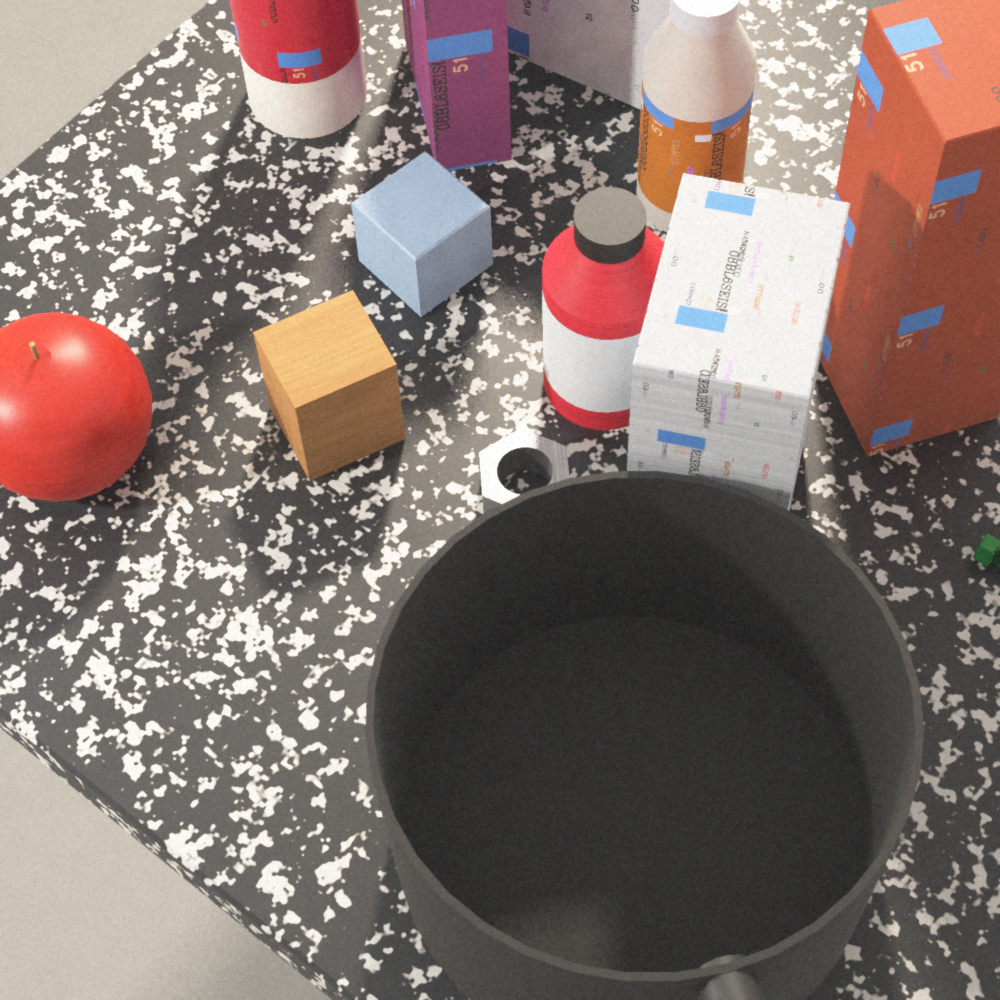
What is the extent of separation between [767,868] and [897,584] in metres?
0.145

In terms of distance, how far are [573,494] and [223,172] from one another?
32.0cm

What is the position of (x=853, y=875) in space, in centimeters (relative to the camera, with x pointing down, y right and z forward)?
(15.0, 14.1, 82.0)

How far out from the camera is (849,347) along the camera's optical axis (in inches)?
35.55

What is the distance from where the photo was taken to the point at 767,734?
852 mm

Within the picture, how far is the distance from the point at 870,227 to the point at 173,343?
1.089 feet

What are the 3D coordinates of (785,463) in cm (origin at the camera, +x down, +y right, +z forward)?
(-1.4, 10.7, 77.3)

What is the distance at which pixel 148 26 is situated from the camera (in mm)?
1975

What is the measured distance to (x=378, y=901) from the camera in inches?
32.42

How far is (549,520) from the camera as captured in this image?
802 mm

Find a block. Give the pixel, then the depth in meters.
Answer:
(331, 384), 0.877 meters

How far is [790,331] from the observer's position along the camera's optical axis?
29.41 inches

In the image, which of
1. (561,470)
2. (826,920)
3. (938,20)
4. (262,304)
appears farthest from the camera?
(262,304)

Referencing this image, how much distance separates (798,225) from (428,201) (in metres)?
0.229

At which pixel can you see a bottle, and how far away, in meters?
(694,102), 0.906 meters

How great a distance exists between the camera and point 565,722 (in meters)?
0.857

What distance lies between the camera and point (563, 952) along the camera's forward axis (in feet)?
2.647

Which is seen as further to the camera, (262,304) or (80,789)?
(262,304)

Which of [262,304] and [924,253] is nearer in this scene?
[924,253]
